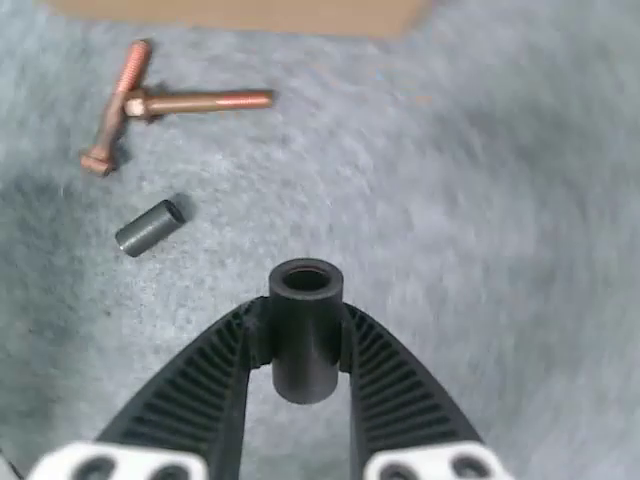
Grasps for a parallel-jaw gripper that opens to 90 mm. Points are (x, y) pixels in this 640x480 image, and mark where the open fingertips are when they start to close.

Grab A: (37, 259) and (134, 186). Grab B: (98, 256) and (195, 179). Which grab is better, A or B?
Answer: B

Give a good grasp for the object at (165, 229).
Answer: [[132, 198], [175, 255]]

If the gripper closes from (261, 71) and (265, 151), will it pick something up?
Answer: No

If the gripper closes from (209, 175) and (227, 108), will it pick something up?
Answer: No

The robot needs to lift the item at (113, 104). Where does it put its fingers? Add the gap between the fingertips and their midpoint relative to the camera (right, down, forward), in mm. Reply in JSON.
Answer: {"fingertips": [[178, 140], [195, 70]], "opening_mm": 39, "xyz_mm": [-79, -75, 251]}

